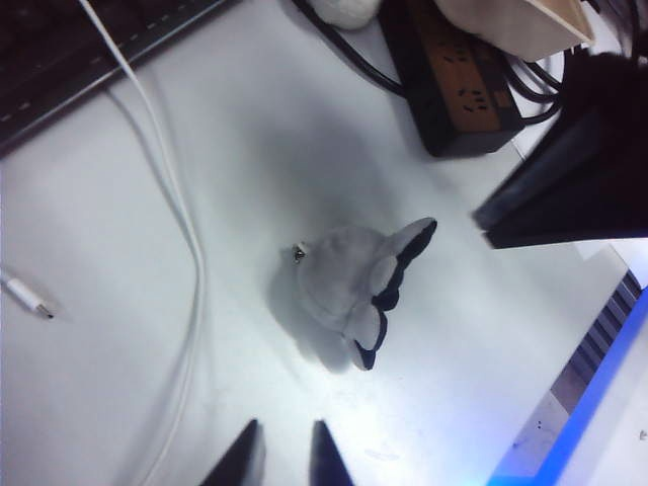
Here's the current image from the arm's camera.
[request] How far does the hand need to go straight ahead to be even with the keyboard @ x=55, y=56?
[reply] 18.3 centimeters forward.
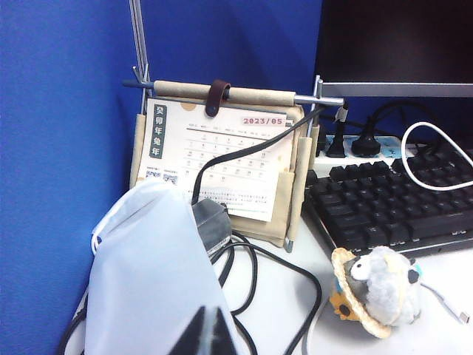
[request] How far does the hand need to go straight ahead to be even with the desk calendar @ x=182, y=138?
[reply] 28.0 centimeters forward.
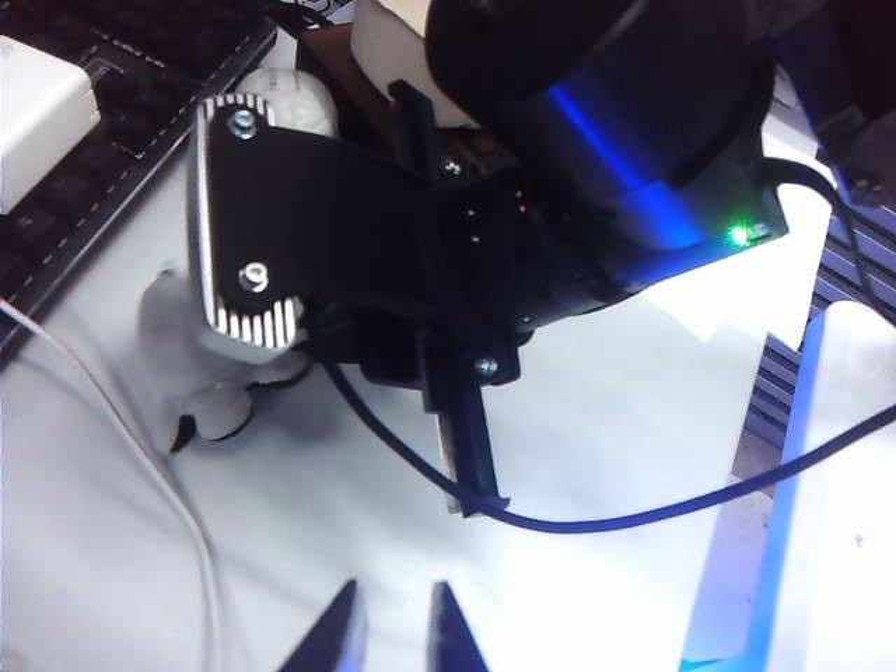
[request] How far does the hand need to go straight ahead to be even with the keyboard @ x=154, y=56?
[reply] 31.5 centimeters forward.
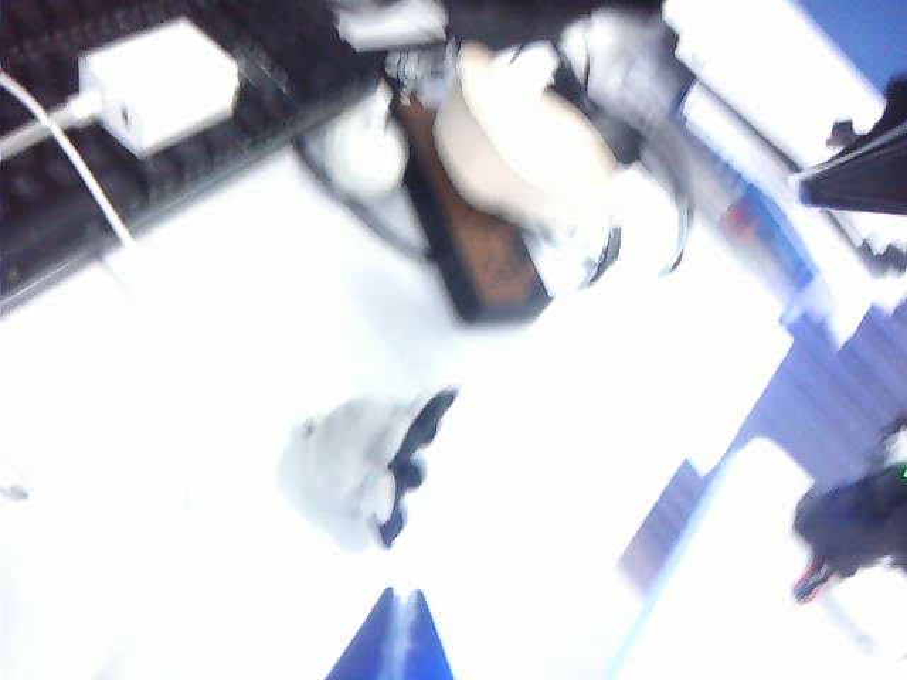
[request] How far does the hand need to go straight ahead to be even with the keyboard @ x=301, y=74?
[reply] 41.1 centimeters forward.
